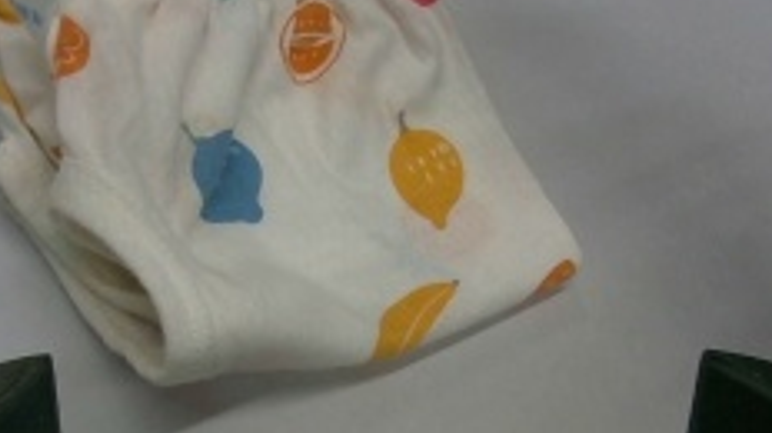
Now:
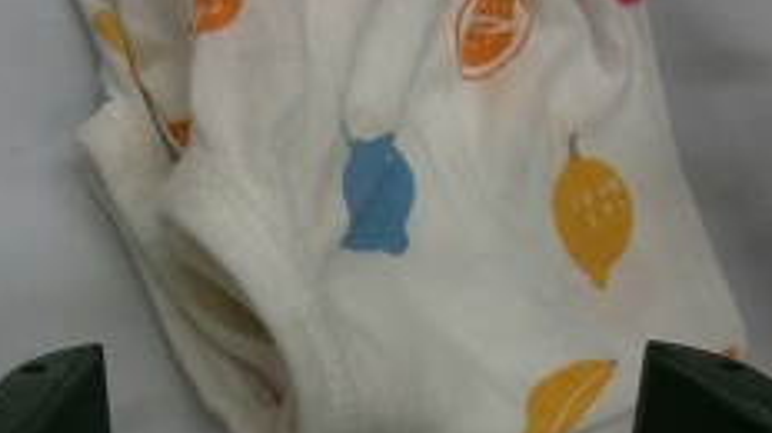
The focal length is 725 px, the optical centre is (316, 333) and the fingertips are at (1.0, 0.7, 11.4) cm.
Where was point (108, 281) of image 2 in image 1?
[24, 274]
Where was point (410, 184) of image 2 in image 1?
[257, 167]
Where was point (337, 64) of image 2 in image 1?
[169, 83]
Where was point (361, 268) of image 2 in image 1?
[223, 235]
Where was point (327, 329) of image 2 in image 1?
[191, 279]
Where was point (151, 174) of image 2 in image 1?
[43, 186]
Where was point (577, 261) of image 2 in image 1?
[417, 210]
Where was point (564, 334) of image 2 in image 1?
[411, 266]
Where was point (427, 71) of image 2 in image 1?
[263, 82]
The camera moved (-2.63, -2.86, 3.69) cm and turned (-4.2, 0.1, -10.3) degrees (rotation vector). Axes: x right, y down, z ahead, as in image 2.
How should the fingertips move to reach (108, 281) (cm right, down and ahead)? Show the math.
Match in image 1: (24, 274)
Lens distortion: small
With the camera's turn undone = (24, 274) rotated by (4.2, -0.1, 10.3) degrees = (39, 168)
Parallax in y = 168 - 281 = -113 px
Pixels from centre = 168 - 333 = -165 px
Depth = (focal length * move down - pixels from centre * move ahead) / parallax = (725 * (-2.86) - (-165) * 3.69) / (-113) = (-2073.5 - (-608.85)) / (-113) = -1464.65 / (-113) = 13.0 cm
Right of the camera = (x - centre x) * depth / focal length = (108 - 316) * 13.0 / 725 = -3.7 cm
Down from the camera = (y - centre y) * depth / focal length = (281 - 333) * 13.0 / 725 = -0.9 cm
Offset = (right, down, depth) - fingertips = (-3.7, -0.9, 13.0) - (1.0, 0.7, 11.4) = (-4.7, -1.6, 1.6) cm
If I closed now, would that point be between the fingertips? no
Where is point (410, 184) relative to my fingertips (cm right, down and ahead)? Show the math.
Match in image 1: (257, 167)
Lens distortion: small
With the camera's turn undone = (257, 167) rotated by (4.2, -0.1, 10.3) degrees = (291, 102)
Parallax in x = 291 - 410 = -119 px
Pixels from centre = 291 - 316 = -25 px
Depth = (focal length * move right - pixels from centre * move ahead) / parallax = (725 * (-2.63) - (-25) * 3.69) / (-119) = (-1906.75 - (-92.25)) / (-119) = -1814.5 / (-119) = 15.2 cm
Right of the camera = (x - centre x) * depth / focal length = (410 - 316) * 15.2 / 725 = 2.0 cm
Down from the camera = (y - centre y) * depth / focal length = (184 - 333) * 15.2 / 725 = -3.1 cm
Offset = (right, down, depth) - fingertips = (2.0, -3.1, 15.2) - (1.0, 0.7, 11.4) = (1.0, -3.8, 3.8) cm
If I closed now, would that point be between the fingertips? no
